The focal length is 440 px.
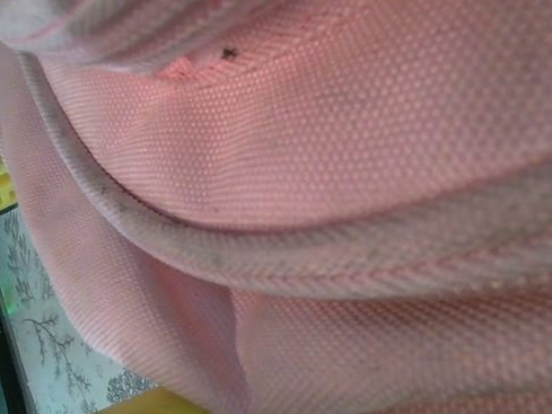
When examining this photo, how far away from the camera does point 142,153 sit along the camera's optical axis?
66 millimetres

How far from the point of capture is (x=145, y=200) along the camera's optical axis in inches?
2.59

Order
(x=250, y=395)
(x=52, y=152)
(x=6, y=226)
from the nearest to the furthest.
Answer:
(x=250, y=395), (x=52, y=152), (x=6, y=226)

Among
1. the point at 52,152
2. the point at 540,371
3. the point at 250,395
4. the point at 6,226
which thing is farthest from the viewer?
the point at 6,226

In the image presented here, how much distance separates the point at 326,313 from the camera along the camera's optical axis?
0.181 ft

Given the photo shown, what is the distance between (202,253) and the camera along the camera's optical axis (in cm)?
5.8

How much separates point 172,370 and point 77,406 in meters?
0.221

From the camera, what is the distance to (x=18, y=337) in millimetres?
315

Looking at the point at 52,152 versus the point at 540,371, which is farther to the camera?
the point at 52,152

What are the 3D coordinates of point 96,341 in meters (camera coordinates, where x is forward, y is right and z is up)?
(0.073, -0.030, -0.022)

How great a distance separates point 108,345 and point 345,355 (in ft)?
0.130

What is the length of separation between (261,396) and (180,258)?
0.88 inches

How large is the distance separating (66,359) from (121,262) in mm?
231

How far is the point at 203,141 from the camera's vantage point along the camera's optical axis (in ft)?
0.201

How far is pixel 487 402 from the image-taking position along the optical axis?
47 millimetres

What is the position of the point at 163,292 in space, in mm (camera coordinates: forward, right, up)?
(67, -17, -13)

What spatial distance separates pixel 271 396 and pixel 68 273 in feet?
0.144

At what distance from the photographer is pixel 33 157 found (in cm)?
8.8

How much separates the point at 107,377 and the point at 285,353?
0.663 feet

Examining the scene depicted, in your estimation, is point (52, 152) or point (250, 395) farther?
point (52, 152)

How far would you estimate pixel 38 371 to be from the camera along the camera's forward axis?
0.285 meters

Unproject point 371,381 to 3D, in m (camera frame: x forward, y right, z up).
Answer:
(0.054, 0.012, -0.021)

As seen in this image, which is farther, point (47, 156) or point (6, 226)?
point (6, 226)
